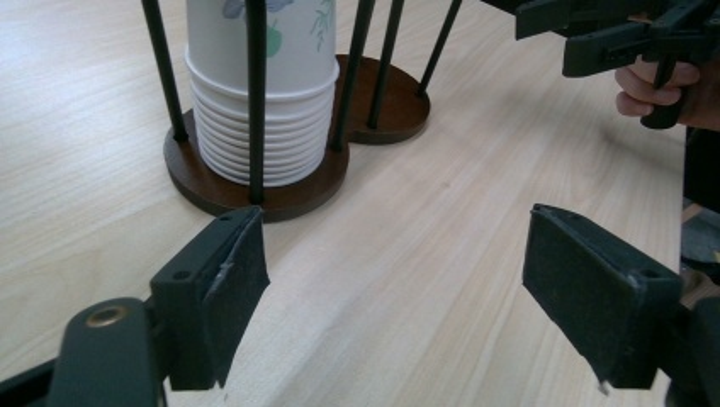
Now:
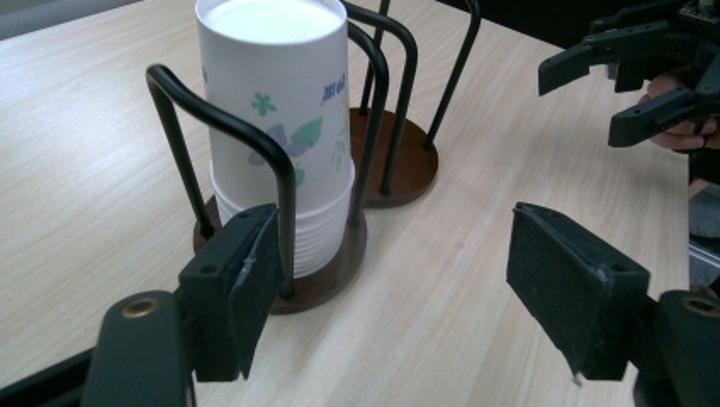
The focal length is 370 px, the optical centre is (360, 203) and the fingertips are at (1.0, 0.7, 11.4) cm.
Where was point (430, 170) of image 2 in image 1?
[420, 115]
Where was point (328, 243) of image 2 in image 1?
[305, 153]
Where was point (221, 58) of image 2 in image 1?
out of view
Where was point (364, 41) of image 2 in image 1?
out of view
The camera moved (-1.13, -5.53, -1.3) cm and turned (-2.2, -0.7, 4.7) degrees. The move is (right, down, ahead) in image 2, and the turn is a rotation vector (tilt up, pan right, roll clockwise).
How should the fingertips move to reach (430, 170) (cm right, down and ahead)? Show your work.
Match in image 1: (420, 115)
Lens distortion: small
Corrected for the turn = (420, 115) rotated by (2.2, 0.7, -4.7) degrees = (417, 95)
Parallax in y = 95 - 170 = -75 px
Pixels from centre = 95 - 203 = -108 px
Depth = (focal length * move down - pixels from centre * move ahead) / parallax = (370 * (-5.53) - (-108) * (-1.3)) / (-75) = (-2046.1 - 140.4) / (-75) = -2186.5 / (-75) = 29.2 cm
Right of the camera = (x - centre x) * depth / focal length = (430 - 360) * 29.2 / 370 = 5.5 cm
Down from the camera = (y - centre y) * depth / focal length = (170 - 203) * 29.2 / 370 = -2.6 cm
From the fingertips = (right, down, depth) - fingertips = (5.5, -2.6, 29.2) - (1.0, 0.7, 11.4) = (4.5, -3.3, 17.8) cm
Between the fingers? no
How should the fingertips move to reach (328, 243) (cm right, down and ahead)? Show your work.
Match in image 1: (305, 153)
Lens distortion: small
Corrected for the turn = (305, 153) rotated by (2.2, 0.7, -4.7) degrees = (305, 143)
Parallax in y = 143 - 243 = -100 px
Pixels from centre = 143 - 203 = -60 px
Depth = (focal length * move down - pixels from centre * move ahead) / parallax = (370 * (-5.53) - (-60) * (-1.3)) / (-100) = (-2046.1 - 78) / (-100) = -2124.1 / (-100) = 21.2 cm
Right of the camera = (x - centre x) * depth / focal length = (328 - 360) * 21.2 / 370 = -1.8 cm
Down from the camera = (y - centre y) * depth / focal length = (243 - 203) * 21.2 / 370 = 2.3 cm
From the fingertips = (right, down, depth) - fingertips = (-1.8, 2.3, 21.2) - (1.0, 0.7, 11.4) = (-2.8, 1.6, 9.8) cm
Between the fingers? no
